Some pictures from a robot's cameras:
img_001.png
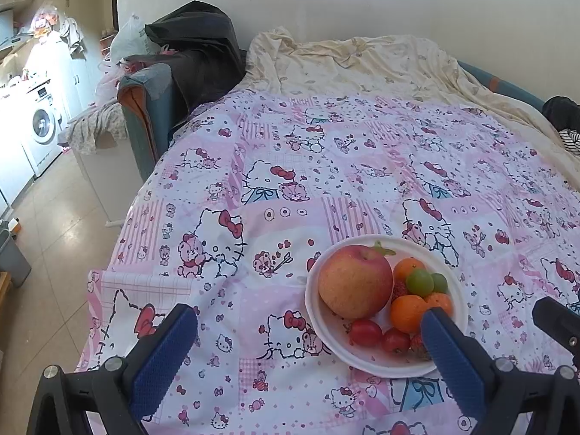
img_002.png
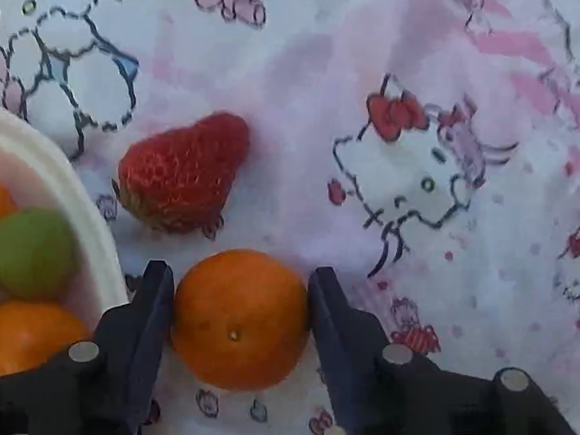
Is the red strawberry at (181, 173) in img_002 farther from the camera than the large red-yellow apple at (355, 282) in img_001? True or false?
false

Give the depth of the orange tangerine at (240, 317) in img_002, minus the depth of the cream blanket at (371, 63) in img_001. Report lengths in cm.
-108.3 cm

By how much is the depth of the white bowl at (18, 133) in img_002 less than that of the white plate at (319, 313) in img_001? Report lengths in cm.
13.5 cm

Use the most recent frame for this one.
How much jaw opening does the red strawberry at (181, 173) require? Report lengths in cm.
about 3.4 cm

